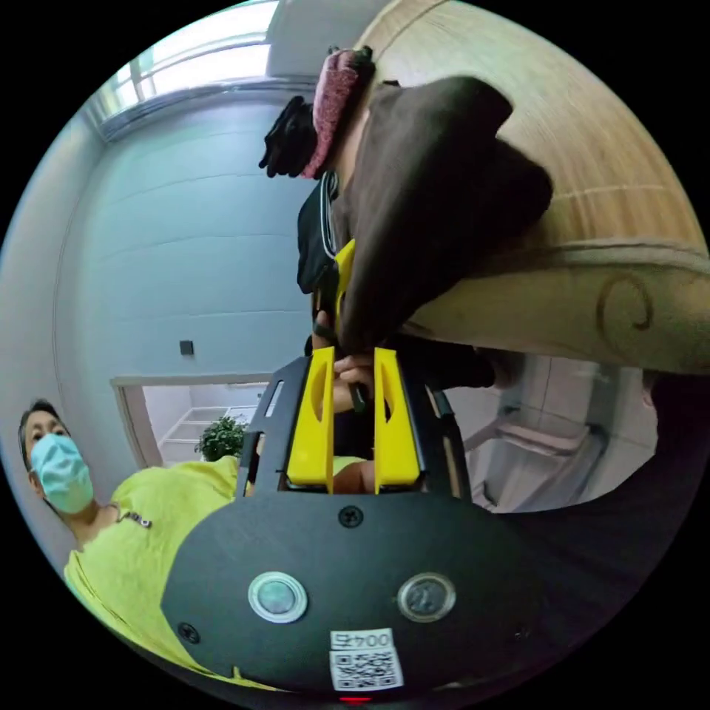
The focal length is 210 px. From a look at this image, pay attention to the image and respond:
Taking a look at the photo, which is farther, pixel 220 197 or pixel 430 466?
pixel 220 197

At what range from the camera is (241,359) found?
1483 millimetres

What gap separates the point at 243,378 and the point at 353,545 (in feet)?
5.58

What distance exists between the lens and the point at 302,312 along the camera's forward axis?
1.59 metres

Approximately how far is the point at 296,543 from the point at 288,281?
1694 mm

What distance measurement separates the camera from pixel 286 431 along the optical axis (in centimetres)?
7.3

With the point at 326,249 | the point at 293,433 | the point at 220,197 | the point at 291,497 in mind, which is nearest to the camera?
the point at 291,497

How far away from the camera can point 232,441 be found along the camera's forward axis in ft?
6.97

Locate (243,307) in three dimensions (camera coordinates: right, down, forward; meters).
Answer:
(-0.870, -0.418, 1.423)

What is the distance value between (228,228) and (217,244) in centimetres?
15.2

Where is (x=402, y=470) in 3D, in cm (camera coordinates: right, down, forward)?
(1.5, 3.6, 6.3)

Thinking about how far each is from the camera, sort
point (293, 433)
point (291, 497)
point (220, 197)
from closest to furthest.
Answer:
point (291, 497)
point (293, 433)
point (220, 197)

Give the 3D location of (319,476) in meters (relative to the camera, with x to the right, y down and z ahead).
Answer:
(-0.012, 0.037, 0.061)

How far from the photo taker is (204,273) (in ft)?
4.14

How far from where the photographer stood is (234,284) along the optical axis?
4.471ft

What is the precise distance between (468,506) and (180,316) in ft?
6.24

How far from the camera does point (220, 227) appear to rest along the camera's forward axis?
4.017ft

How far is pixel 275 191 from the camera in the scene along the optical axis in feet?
4.26

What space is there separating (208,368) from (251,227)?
3.831ft

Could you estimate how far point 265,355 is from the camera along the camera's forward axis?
154.6 centimetres

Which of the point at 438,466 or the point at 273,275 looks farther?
the point at 273,275

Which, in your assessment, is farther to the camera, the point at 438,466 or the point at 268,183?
the point at 268,183

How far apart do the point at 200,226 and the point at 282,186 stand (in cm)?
74.8
